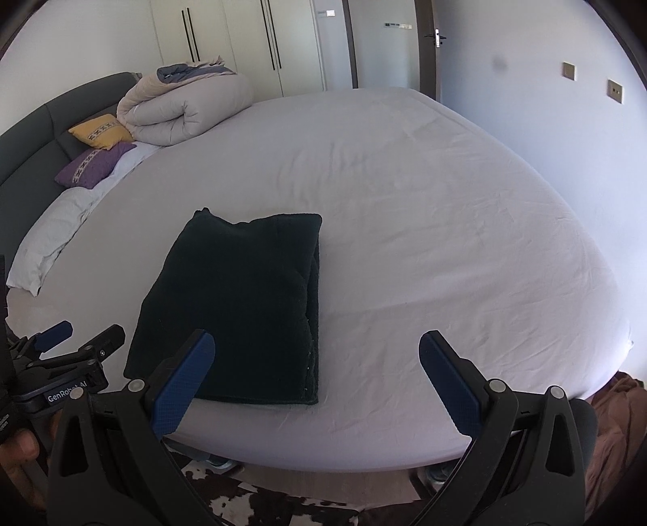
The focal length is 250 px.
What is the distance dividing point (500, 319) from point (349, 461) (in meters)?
0.197

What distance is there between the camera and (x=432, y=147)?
42.4cm

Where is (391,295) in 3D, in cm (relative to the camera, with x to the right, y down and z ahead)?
(8.0, 2.8, 24.5)

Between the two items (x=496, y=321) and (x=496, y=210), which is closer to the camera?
(x=496, y=321)

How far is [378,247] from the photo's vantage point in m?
0.287

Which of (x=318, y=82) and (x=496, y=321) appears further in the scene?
(x=318, y=82)

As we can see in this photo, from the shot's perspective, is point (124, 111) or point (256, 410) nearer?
point (256, 410)

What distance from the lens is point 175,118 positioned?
2.610ft

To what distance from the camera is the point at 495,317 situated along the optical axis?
0.664 feet

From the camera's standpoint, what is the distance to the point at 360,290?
0.836 ft

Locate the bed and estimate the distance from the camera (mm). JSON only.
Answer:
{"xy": [425, 227], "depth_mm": 295}

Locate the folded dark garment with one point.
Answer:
[239, 308]

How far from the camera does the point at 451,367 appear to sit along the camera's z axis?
0.273 ft

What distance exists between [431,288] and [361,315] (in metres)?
0.080

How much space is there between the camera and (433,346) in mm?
99

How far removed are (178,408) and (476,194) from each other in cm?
42.8

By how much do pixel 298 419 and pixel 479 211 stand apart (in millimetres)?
345

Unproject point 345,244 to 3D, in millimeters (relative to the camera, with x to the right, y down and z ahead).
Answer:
(39, -28, 298)

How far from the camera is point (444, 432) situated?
151mm
